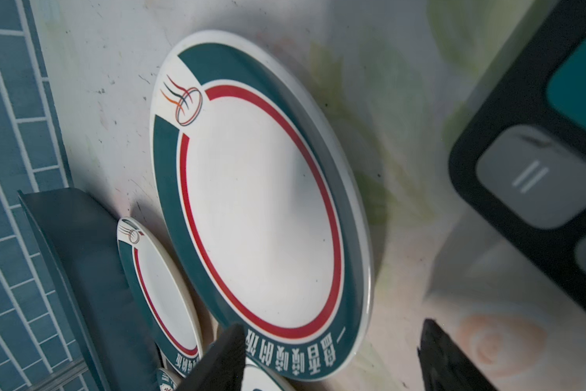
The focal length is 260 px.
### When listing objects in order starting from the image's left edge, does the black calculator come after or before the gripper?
after

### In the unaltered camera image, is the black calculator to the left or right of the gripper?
right

